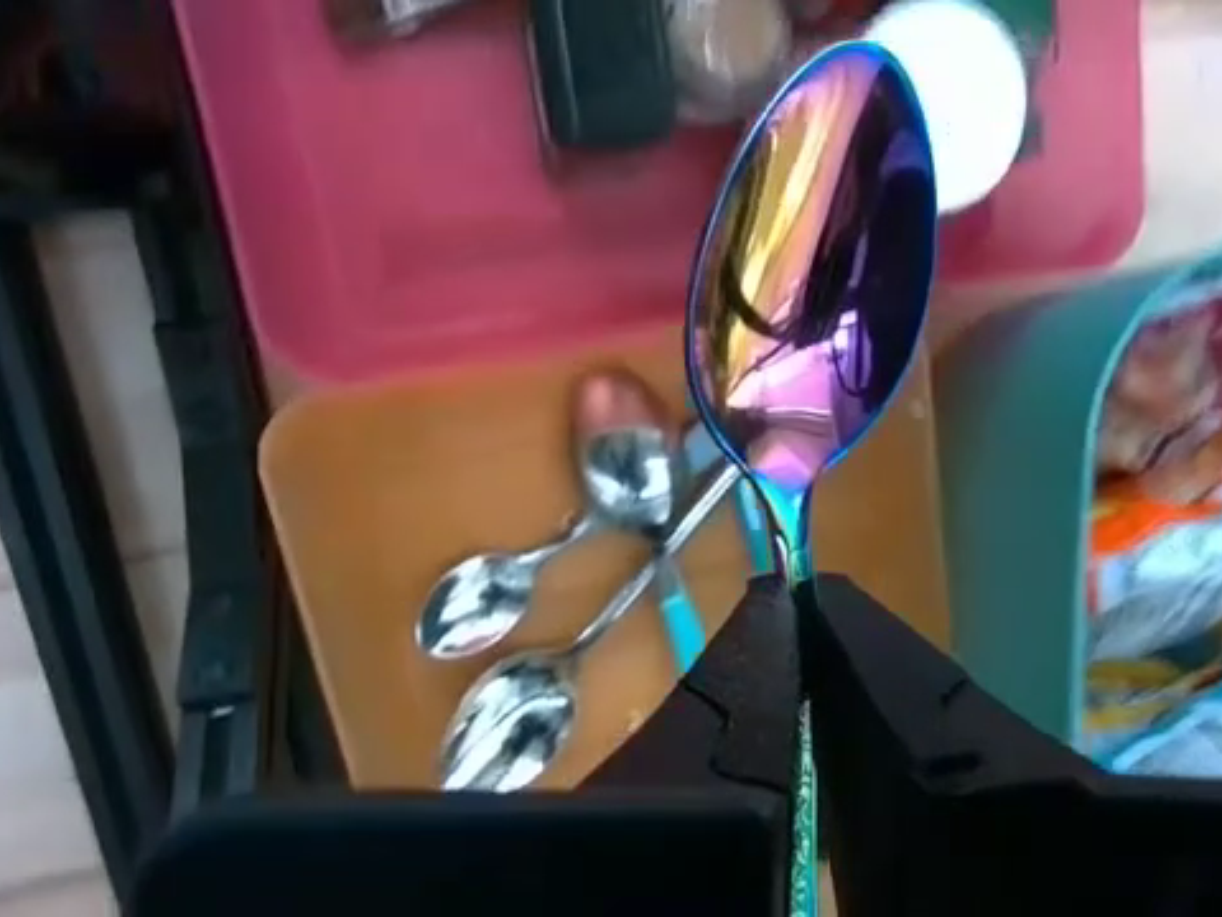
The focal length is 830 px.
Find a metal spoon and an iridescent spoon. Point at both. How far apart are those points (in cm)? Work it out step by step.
Metal spoon: at (510, 729), depth ≈ 28.2 cm
Iridescent spoon: at (810, 289), depth ≈ 10.4 cm
Difference across the image ≈ 13.9 cm
Depth difference = 28.2 - 10.4 = 17.8 cm
Total distance = √(difference across the image² + depth difference²) = √(13.9² + 17.8²) = 22.6 cm
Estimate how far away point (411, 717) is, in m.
0.294
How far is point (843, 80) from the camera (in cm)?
10.2
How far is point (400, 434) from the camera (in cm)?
28.0
